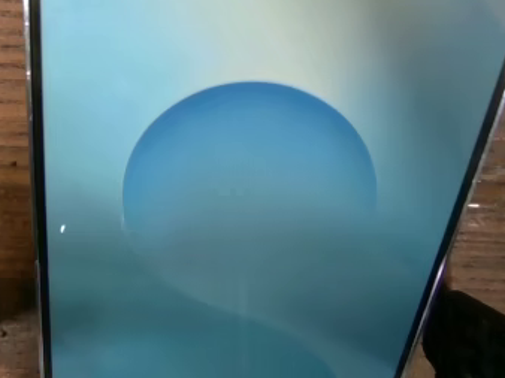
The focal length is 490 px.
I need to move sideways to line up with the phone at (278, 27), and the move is 11 millimeters to the right.
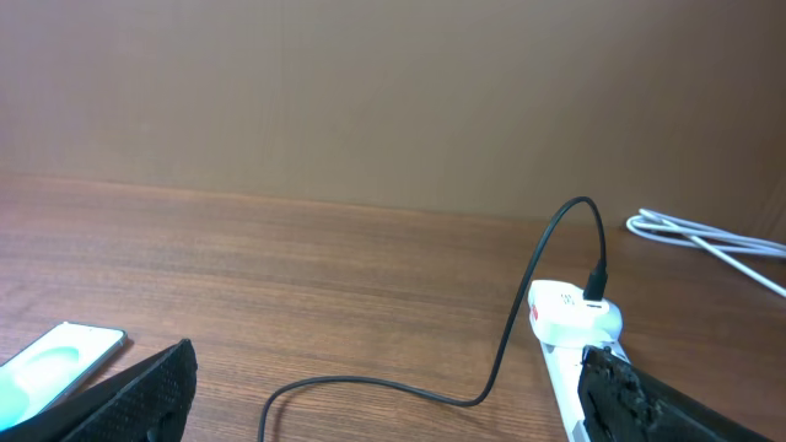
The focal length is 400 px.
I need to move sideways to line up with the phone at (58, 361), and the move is 266 millimeters to the left.
